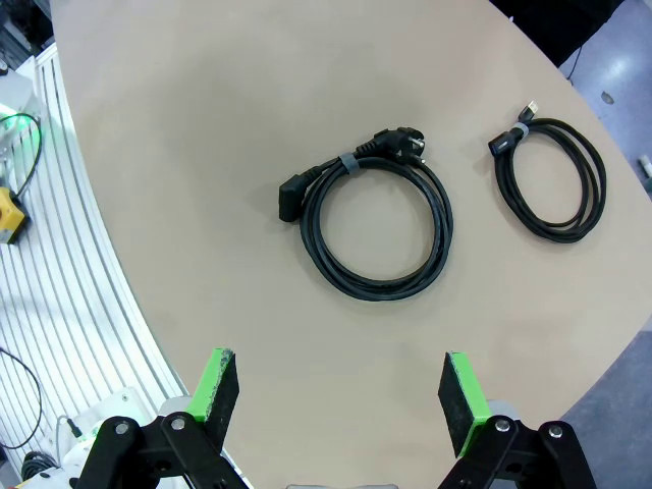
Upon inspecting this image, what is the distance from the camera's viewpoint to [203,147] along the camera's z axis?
1.261ft

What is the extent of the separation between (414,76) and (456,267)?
0.741ft

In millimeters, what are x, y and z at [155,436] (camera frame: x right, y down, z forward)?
(-48, 52, 87)

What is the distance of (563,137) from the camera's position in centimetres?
36.5

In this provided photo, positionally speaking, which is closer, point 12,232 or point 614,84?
point 12,232

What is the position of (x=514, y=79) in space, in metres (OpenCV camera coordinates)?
(0.239, -0.218, 0.391)

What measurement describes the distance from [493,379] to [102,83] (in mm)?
610

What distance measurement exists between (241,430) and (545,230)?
1.222 ft

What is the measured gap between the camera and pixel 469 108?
1.258 ft

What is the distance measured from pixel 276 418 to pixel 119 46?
1.765ft

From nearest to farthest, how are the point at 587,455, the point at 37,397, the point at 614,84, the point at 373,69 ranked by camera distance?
the point at 373,69 < the point at 37,397 < the point at 587,455 < the point at 614,84

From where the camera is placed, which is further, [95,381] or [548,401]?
[95,381]

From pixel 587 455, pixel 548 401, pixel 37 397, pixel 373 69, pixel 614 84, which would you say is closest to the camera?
pixel 548 401

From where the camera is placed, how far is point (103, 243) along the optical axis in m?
0.521

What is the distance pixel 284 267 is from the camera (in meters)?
0.357

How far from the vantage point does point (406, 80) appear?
1.284 feet

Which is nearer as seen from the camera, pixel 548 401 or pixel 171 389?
pixel 548 401

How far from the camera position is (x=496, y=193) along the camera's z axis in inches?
14.35

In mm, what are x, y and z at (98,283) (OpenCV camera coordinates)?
(-364, 51, 510)

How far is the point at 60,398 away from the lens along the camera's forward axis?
477 millimetres

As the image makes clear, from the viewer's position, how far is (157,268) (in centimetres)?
36.1

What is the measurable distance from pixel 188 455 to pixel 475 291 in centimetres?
32.5

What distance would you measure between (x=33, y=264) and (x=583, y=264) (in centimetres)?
84.4
